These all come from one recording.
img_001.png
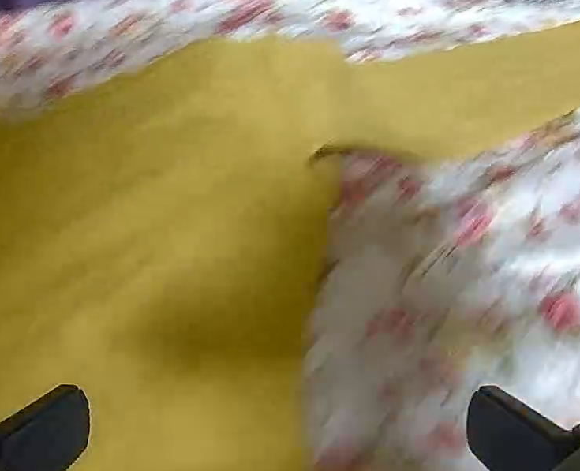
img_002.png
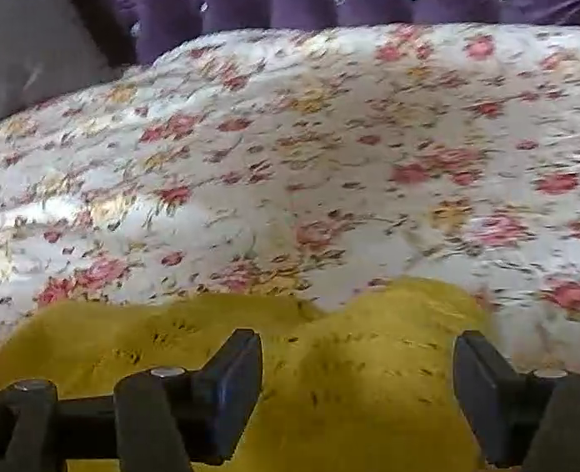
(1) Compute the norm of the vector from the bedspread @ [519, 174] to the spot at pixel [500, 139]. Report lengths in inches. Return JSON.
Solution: {"value_in": 1.8}
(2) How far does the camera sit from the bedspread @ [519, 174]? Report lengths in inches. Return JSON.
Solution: {"value_in": 13.4}
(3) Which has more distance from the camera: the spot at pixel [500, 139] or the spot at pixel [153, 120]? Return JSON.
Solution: {"value": "spot at pixel [153, 120]"}
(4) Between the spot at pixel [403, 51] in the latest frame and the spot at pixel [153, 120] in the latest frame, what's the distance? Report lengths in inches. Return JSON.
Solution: {"value_in": 9.2}
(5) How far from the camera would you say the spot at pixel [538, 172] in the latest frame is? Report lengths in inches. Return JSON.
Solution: {"value_in": 13.2}
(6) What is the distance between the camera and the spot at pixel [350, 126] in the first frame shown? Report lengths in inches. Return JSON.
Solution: {"value_in": 13.7}
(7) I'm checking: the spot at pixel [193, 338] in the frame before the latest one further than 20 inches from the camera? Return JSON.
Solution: {"value": false}
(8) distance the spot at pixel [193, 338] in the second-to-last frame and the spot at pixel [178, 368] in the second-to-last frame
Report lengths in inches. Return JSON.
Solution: {"value_in": 0.6}
